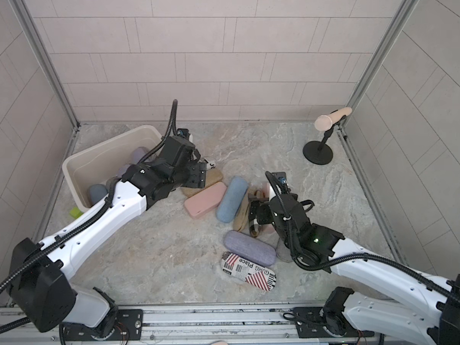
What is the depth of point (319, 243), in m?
0.58
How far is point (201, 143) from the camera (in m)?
1.16
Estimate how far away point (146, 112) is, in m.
1.23
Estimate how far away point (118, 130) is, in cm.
119.4
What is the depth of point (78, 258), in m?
0.43
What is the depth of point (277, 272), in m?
0.83
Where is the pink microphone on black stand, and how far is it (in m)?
(320, 153), 1.102 m
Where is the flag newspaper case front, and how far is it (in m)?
(260, 277), 0.792 m
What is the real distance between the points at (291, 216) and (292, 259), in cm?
9.0
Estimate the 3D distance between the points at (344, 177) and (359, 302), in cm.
52.0
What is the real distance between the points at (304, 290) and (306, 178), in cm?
39.4
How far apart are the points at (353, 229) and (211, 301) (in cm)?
51.3
